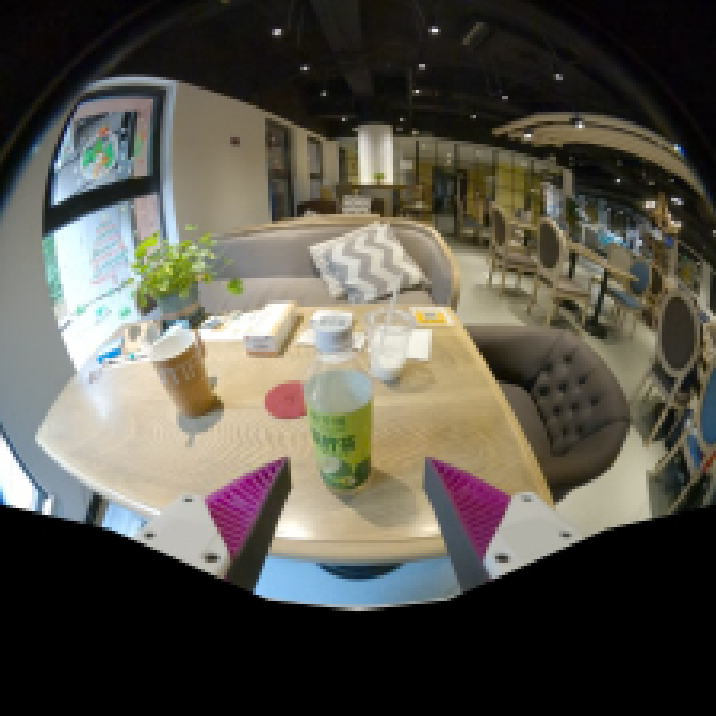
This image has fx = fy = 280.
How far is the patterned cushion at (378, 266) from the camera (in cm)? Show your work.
Physical size ≈ 32.2 cm
Endpoints: (344, 282), (403, 256)
Size in pixels = √((403 - 344)² + (282 - 256)²) = 64 px
Depth = focal length · physical size / size in pixels = 280 · 32.2 / 64 = 140.9 cm
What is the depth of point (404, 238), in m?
1.429
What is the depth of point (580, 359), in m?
0.641
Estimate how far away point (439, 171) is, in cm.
499.5
